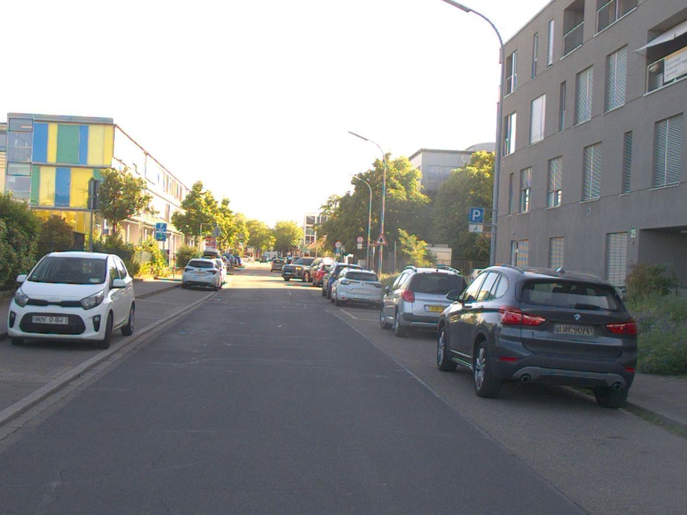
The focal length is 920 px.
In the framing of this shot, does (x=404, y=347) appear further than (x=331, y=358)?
Yes

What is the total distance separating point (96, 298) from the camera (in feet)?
47.7

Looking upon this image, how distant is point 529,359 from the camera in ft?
35.4

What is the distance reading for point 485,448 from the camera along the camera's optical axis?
324 inches

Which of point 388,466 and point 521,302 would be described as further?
point 521,302

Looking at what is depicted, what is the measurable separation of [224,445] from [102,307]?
7269 millimetres

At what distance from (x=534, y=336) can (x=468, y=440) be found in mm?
2691

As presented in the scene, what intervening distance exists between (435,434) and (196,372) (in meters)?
4.86

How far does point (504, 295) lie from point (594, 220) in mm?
32044

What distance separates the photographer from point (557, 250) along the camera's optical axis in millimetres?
47438

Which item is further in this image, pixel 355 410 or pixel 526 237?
pixel 526 237

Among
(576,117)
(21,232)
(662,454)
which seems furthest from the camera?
(576,117)

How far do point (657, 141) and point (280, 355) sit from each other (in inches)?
998

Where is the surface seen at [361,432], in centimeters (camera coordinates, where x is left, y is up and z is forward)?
(-16, -156, 857)

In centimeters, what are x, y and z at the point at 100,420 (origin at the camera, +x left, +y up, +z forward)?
(237, -152, 880)

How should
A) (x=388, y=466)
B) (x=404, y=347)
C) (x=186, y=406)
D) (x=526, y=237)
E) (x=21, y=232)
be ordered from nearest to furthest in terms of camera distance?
1. (x=388, y=466)
2. (x=186, y=406)
3. (x=404, y=347)
4. (x=21, y=232)
5. (x=526, y=237)

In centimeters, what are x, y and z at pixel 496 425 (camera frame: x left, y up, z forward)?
(-156, -164, 947)

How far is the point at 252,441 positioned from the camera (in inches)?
318

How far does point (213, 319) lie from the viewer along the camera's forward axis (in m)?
23.4

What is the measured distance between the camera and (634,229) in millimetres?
37311

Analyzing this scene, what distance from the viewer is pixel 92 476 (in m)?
6.56

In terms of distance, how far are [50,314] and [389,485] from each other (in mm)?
9003

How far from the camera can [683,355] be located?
14398mm
